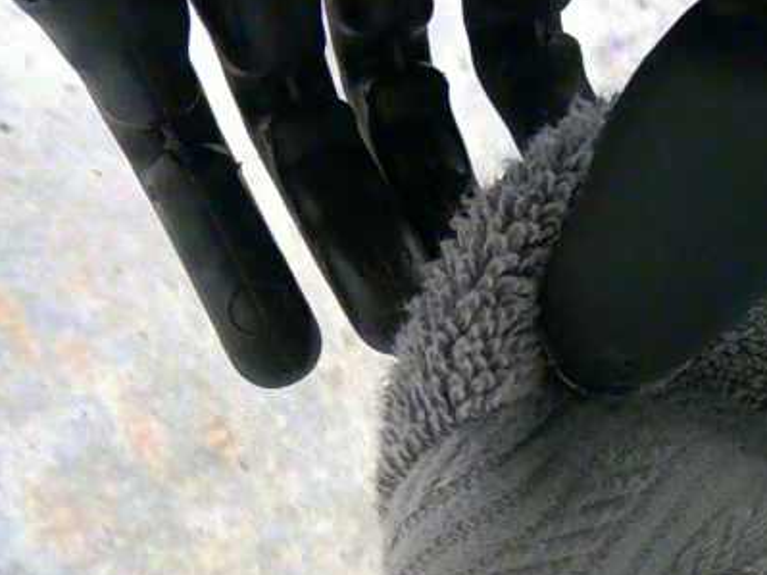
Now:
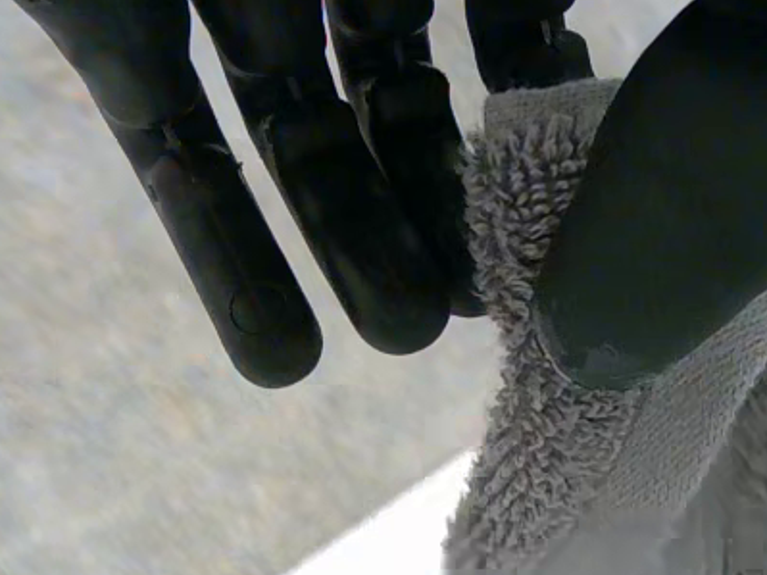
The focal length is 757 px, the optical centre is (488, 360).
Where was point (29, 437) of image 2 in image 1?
out of view
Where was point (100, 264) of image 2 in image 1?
out of view
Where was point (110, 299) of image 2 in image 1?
out of view
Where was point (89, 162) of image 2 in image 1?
[246, 509]
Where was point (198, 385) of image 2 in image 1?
out of view
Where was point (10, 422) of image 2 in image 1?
out of view
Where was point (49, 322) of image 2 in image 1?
out of view
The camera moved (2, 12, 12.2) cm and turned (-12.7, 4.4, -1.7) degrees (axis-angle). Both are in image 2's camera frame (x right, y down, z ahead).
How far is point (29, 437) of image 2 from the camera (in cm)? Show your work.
In image 1: out of view, so can't triangulate
Depth by eye ≈ 54.3 cm
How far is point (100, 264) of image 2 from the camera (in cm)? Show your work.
In image 1: out of view, so can't triangulate
Depth by eye ≈ 54.7 cm
